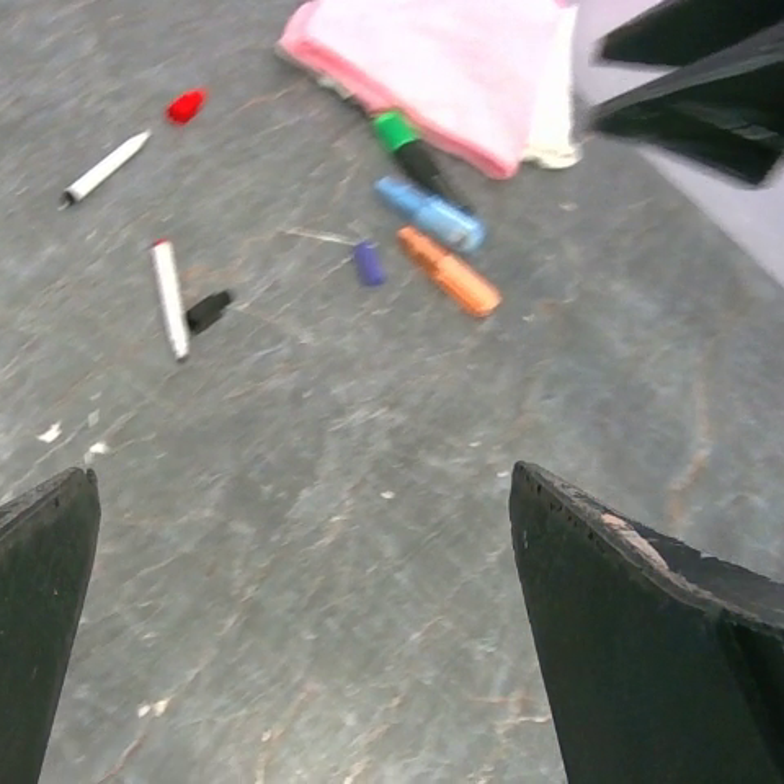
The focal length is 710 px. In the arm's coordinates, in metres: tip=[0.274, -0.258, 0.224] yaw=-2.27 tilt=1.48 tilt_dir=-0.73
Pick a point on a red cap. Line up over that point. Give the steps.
Red cap: at (182, 110)
Spot straight below the gripper: (178, 686)
Gap right in the image ≈ -0.038 m
Gap up in the image ≈ 0.373 m
Image right, in the arm's axes = (cos(yaw), sin(yaw)) = (cos(-2.27), sin(-2.27)) = (-0.644, -0.765)
Image up, in the arm's axes = (-sin(yaw), cos(yaw)) = (0.765, -0.644)
Move = gap right · image right + gap up · image up = -0.038 · (-0.644, -0.765) + 0.373 · (0.765, -0.644) = (0.310, -0.211) m
Goal = tip + move = (0.274, -0.258) + (0.310, -0.211) = (0.584, -0.469) m
Distance to move = √(0.310² + (-0.211)²) = 0.375 m
Already lined up (within 0.02 m)? 0.375 ≥ 0.02, so no
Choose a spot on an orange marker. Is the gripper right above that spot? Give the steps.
Orange marker: at (441, 265)
Spot straight below the gripper: (178, 686)
Gap right in the image ≈ 0.150 m
Gap up in the image ≈ 0.277 m
Image right, in the arm's axes = (cos(yaw), sin(yaw)) = (cos(-2.27), sin(-2.27)) = (-0.644, -0.765)
Image up, in the arm's axes = (-sin(yaw), cos(yaw)) = (0.765, -0.644)
Move = gap right · image right + gap up · image up = 0.150 · (-0.644, -0.765) + 0.277 · (0.765, -0.644) = (0.115, -0.293) m
Goal = tip + move = (0.274, -0.258) + (0.115, -0.293) = (0.389, -0.551) m
Distance to move = √(0.115² + (-0.293)²) = 0.315 m
Lined up (within 0.02 m)? 0.315 ≥ 0.02, so no
